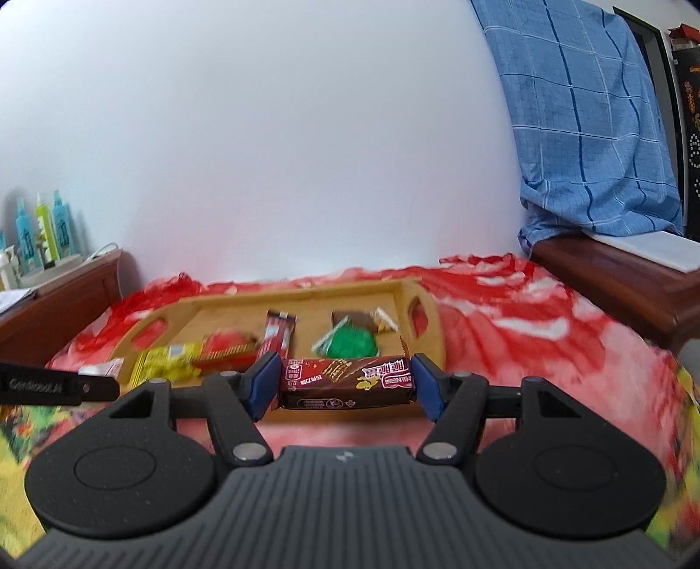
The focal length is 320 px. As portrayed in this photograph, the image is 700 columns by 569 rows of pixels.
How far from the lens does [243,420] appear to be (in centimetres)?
6.8

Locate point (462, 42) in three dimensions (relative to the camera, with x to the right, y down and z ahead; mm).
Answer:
(248, -503, 532)

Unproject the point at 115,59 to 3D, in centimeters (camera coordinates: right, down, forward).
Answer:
(-59.9, -56.7, 53.7)

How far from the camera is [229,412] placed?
2.79 inches

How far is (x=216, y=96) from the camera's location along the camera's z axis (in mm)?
588

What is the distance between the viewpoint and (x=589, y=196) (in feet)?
1.631

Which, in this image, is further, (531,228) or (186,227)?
(186,227)

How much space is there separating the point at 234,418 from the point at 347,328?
25.3 centimetres

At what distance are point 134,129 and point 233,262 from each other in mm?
426

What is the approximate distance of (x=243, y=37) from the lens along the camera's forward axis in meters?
0.542

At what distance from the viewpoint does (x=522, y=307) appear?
1.270 feet

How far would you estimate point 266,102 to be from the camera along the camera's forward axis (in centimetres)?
59.5

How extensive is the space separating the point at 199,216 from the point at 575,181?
2.678ft

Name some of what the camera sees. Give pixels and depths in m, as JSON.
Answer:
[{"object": "brown bar", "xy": [345, 382], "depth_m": 0.128}, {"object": "red-draped bed", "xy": [525, 350], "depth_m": 0.289}]

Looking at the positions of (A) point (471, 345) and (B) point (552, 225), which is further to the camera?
(B) point (552, 225)

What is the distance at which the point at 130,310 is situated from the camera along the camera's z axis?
1.972ft

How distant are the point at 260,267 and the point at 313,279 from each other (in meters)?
0.167

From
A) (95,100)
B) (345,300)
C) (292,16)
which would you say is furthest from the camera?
(95,100)
